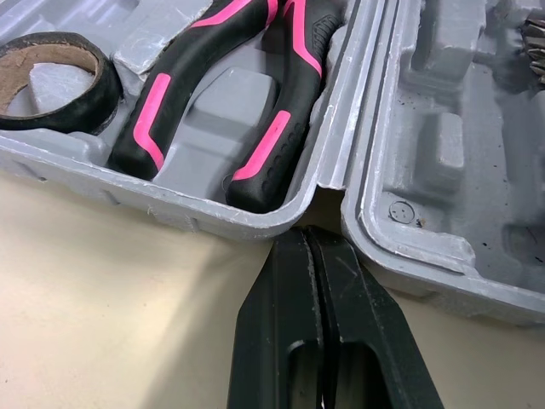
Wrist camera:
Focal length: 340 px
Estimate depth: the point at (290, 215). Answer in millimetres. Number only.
77

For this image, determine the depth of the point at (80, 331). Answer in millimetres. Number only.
86

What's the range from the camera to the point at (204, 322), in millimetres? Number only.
88

